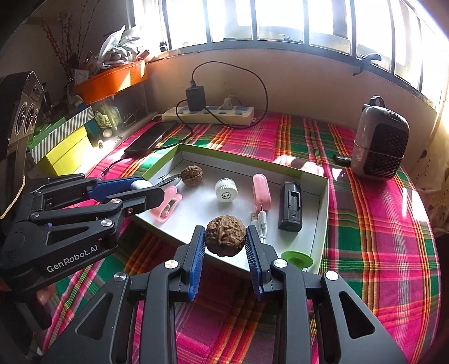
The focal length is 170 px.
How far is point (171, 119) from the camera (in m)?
0.443
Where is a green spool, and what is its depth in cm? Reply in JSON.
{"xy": [296, 258], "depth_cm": 13.9}
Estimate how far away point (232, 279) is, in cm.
15.6
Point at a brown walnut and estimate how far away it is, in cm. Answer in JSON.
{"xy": [225, 234], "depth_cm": 10.5}
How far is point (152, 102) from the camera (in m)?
0.552
